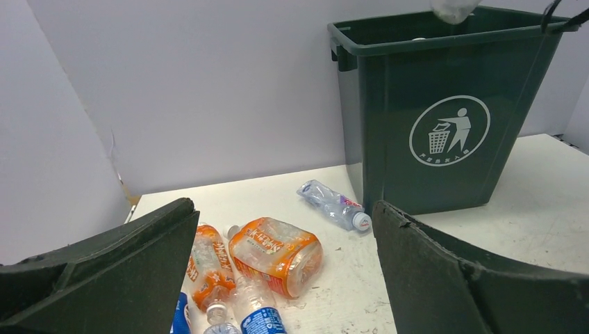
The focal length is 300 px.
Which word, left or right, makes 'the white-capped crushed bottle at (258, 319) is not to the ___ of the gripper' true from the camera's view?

Right

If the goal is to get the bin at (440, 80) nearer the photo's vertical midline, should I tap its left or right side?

Right

